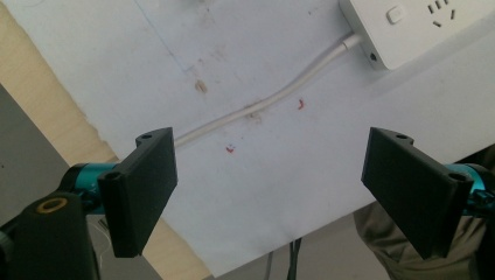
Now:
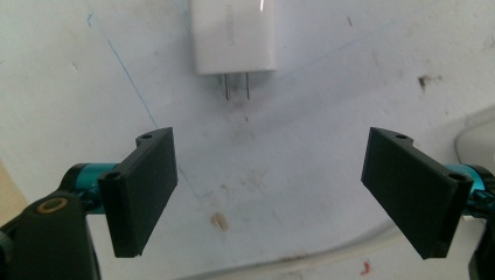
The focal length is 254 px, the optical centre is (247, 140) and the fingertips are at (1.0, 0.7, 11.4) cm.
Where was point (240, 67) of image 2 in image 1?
out of view
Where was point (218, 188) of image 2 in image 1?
[197, 62]
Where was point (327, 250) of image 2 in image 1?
[274, 94]
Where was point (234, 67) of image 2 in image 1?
out of view
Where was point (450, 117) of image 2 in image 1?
out of view
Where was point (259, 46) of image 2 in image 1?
out of view
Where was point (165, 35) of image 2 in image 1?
out of view
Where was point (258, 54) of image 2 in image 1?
out of view
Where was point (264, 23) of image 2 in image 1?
out of view
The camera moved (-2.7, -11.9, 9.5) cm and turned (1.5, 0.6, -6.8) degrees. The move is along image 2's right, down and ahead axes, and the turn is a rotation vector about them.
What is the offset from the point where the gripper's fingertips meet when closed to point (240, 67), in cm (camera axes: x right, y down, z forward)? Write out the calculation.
In image 1: out of view, so can't triangulate
Depth ≈ 13.5 cm
Right of the camera = (x − centre x) × depth ÷ focal length = (240 − 247) × 13.5 ÷ 254 = -0.4 cm
Down from the camera = (y − centre y) × depth ÷ focal length = (67 − 140) × 13.5 ÷ 254 = -3.9 cm
Offset = (right, down, depth) − fingertips = (-0.4, -3.9, 13.5) − (1.0, 0.7, 11.4) = (-1.4, -4.6, 2.1) cm
Is that point where the fingertips would close? no
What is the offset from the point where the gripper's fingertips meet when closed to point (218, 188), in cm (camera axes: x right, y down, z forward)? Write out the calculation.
In image 1: (197, 62)
Lens distortion: small
With the camera's turn undone = (197, 62) rotated by (-1.5, -0.6, 6.8) degrees = (204, 64)
Shift in y = 64 − 188 = -124 px
Pixels from centre = 64 − 140 = -76 px
Depth = (focal length × move down − pixels from centre × move ahead) ÷ shift = (254 × (-11.9) − (-76) × 9.5) ÷ (-124) = (-3022.6 − (-722)) ÷ (-124) = -2300.6 ÷ (-124) = 18.6 cm
Right of the camera = (x − centre x) × depth ÷ focal length = (218 − 247) × 18.6 ÷ 254 = -2.1 cm
Down from the camera = (y − centre y) × depth ÷ focal length = (188 − 140) × 18.6 ÷ 254 = 3.5 cm
Offset = (right, down, depth) − fingertips = (-2.1, 3.5, 18.6) − (1.0, 0.7, 11.4) = (-3.1, 2.8, 7.2) cm
Is that point where the fingertips would close? no
